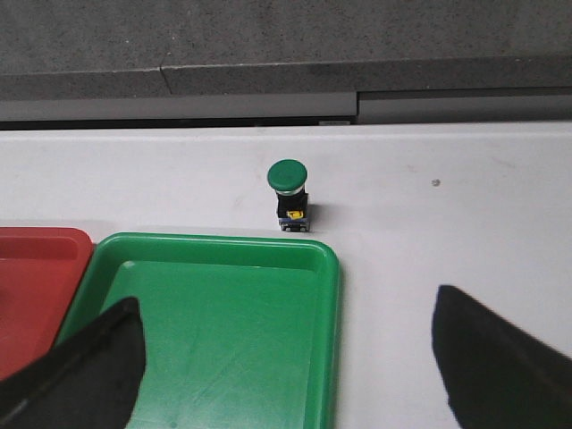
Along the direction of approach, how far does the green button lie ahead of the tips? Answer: Around 29.8 centimeters to go.
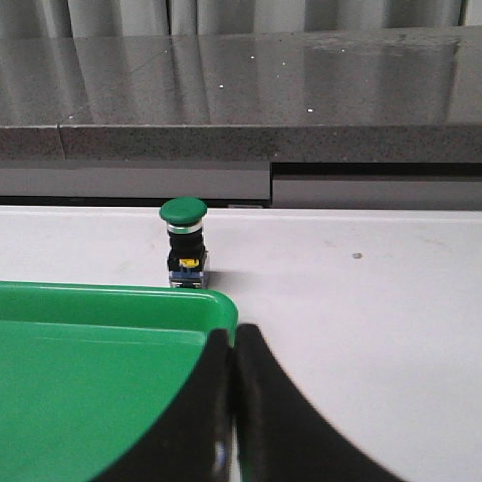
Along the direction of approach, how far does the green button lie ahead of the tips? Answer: Around 27.3 centimeters to go.
